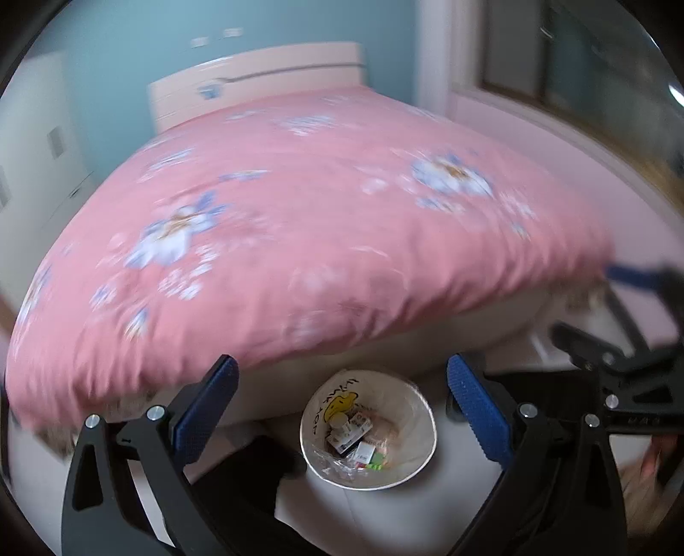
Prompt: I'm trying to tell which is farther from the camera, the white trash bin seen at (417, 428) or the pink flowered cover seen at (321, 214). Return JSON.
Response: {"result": "white trash bin"}

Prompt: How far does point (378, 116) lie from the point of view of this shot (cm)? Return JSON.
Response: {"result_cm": 95.9}

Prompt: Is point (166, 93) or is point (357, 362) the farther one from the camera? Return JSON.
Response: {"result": "point (166, 93)"}

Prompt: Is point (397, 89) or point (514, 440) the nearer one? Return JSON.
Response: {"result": "point (514, 440)"}

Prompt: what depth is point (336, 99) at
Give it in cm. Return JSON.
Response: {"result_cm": 139.6}

